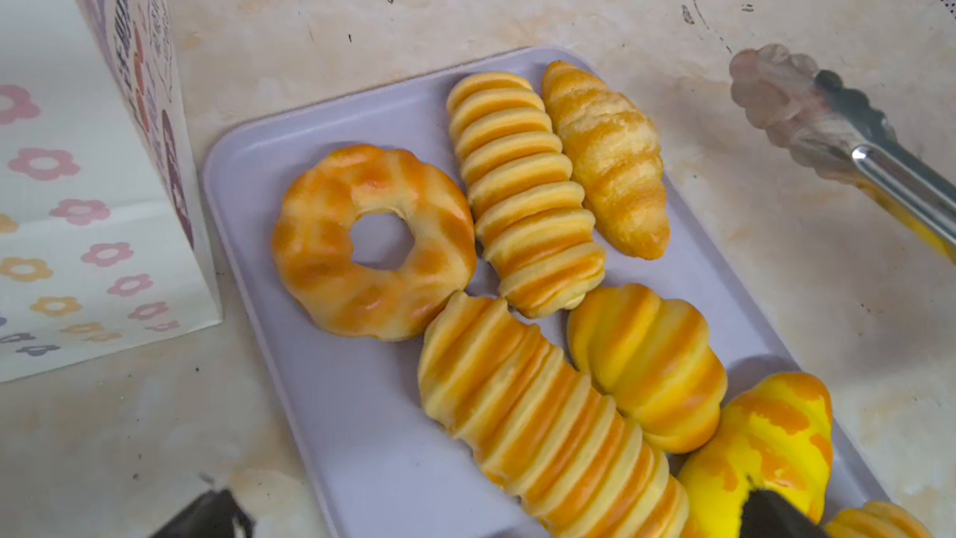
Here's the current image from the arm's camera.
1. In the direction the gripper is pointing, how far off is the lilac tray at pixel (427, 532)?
9.6 centimetres in the pointing direction.
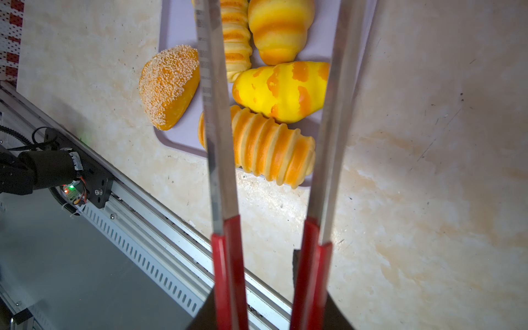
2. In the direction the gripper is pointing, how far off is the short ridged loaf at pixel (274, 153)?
10.5 centimetres in the pointing direction.
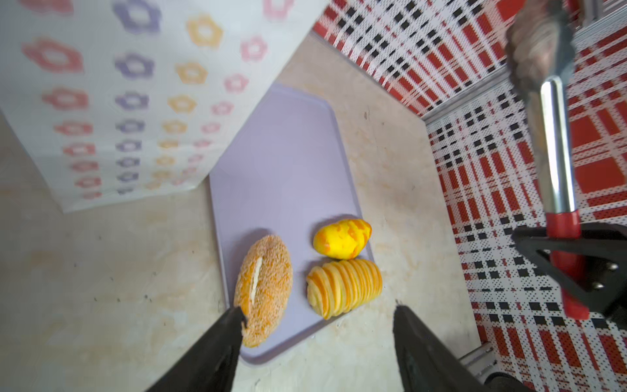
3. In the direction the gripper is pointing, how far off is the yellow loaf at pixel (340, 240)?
21.4 centimetres in the pointing direction.
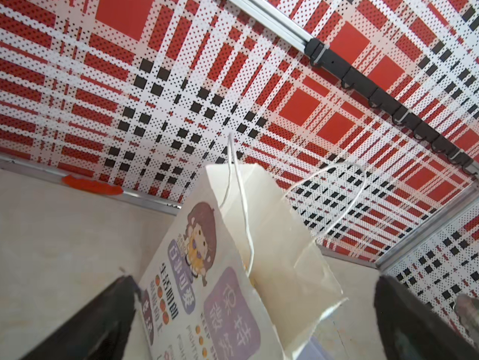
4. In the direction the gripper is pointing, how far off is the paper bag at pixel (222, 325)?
9.5 centimetres in the pointing direction.
